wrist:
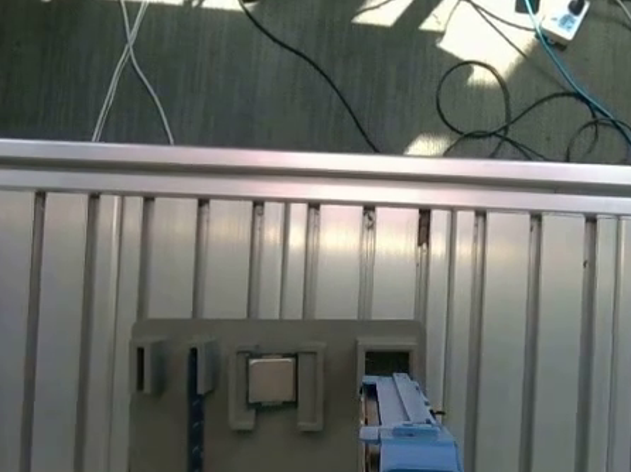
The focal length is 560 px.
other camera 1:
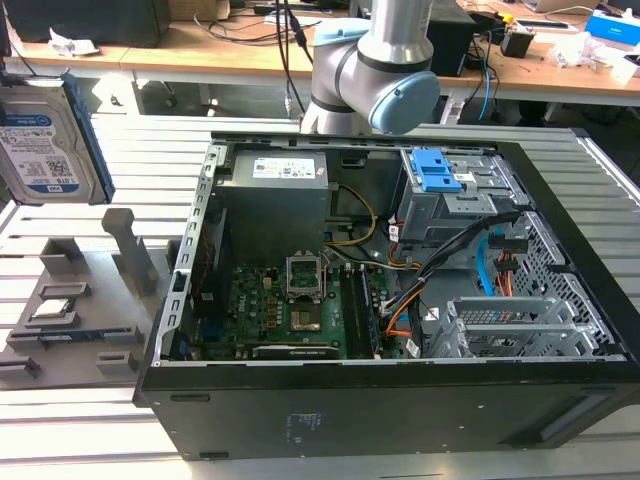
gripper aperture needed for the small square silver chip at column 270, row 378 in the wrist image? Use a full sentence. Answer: In reality, the small square silver chip at column 270, row 378 in the wrist image is 1.3 inches wide.
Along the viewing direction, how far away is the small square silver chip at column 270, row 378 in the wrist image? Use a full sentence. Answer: The small square silver chip at column 270, row 378 in the wrist image is at a depth of 15.1 inches.
